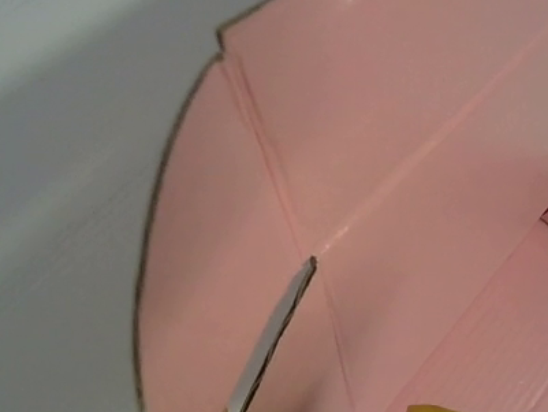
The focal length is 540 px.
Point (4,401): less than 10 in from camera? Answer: Yes.
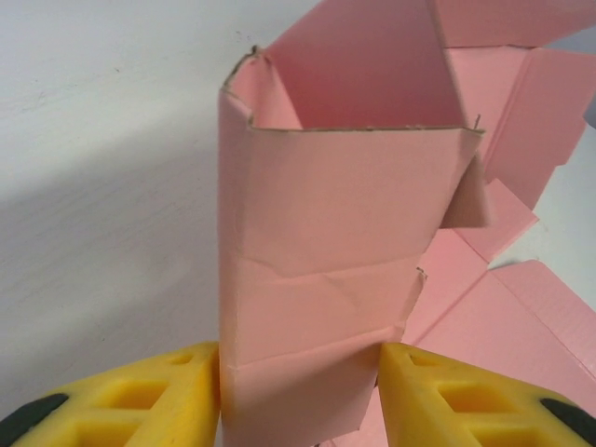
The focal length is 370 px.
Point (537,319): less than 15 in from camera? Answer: Yes.
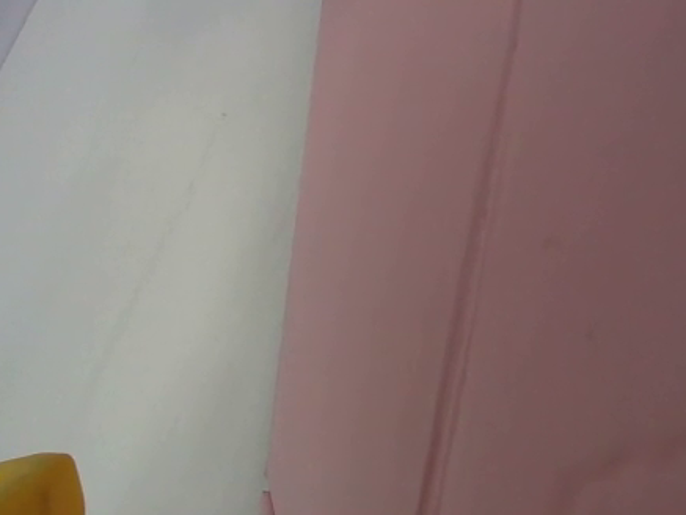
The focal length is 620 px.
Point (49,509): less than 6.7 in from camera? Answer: Yes.
